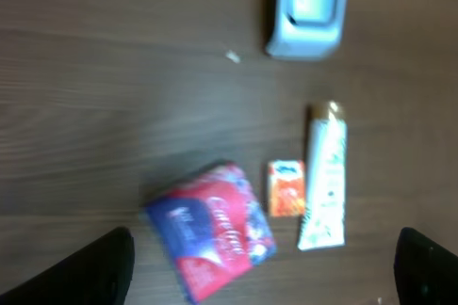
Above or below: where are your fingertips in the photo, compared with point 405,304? In the photo, the fingertips are above point 405,304.
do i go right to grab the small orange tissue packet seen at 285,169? yes
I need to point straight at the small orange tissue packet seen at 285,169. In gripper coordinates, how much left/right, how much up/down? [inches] To line the gripper up with the small orange tissue packet seen at 285,169 in its own frame, it should move 1.3 inches to the right and 6.0 inches down.
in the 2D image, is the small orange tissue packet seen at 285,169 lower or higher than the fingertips The small orange tissue packet seen at 285,169 is higher in the 2D image.
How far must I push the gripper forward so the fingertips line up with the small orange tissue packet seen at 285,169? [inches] The small orange tissue packet seen at 285,169: 11.2 inches.
